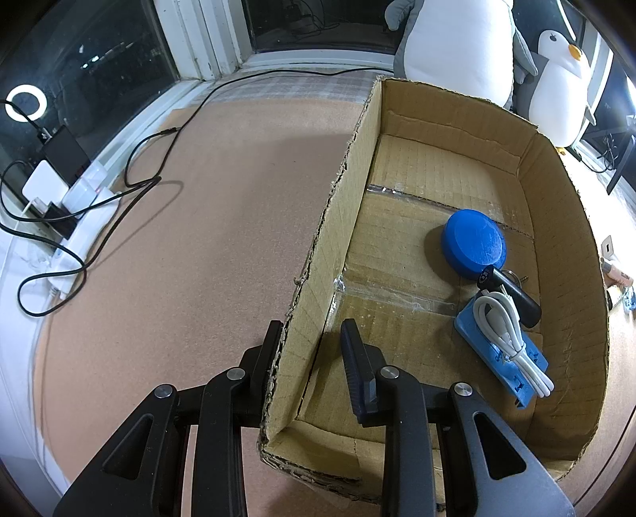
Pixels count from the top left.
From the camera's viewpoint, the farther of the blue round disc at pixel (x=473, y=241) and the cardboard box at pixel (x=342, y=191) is the blue round disc.
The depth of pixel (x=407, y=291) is fourteen centimetres.
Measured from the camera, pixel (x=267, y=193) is nineteen centimetres away.
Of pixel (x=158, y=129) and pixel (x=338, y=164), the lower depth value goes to pixel (x=338, y=164).
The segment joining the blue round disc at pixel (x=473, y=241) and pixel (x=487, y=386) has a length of nine centimetres.
